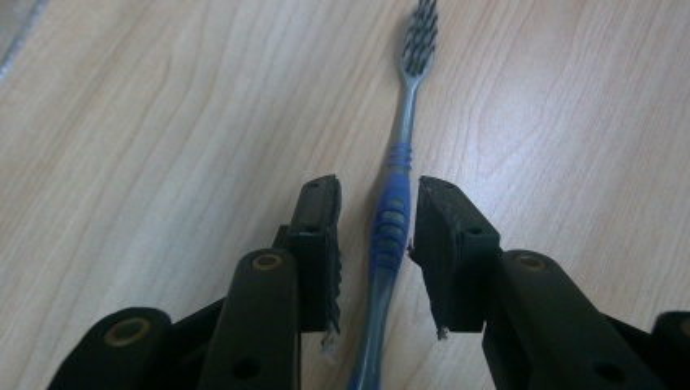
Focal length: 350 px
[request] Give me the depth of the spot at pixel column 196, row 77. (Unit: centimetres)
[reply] About 13.7 centimetres from the camera.
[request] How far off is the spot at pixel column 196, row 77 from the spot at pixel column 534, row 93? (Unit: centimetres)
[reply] My estimate is 13.3 centimetres.
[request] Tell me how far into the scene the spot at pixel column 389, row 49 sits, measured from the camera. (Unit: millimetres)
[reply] 139 millimetres.
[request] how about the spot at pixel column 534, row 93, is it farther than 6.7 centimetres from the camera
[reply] Yes.
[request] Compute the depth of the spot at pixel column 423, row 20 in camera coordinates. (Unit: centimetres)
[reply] It's 12.6 centimetres away.
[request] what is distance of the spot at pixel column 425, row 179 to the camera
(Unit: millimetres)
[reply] Looks like 103 millimetres.
